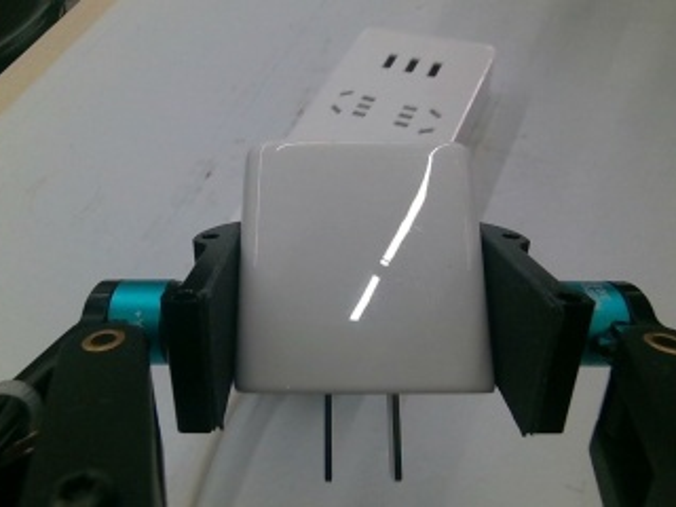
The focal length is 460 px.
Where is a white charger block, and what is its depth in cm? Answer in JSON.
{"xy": [362, 292], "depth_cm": 8.8}
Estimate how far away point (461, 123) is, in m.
0.242
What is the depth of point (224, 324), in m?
0.082
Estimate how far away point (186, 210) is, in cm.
27.9
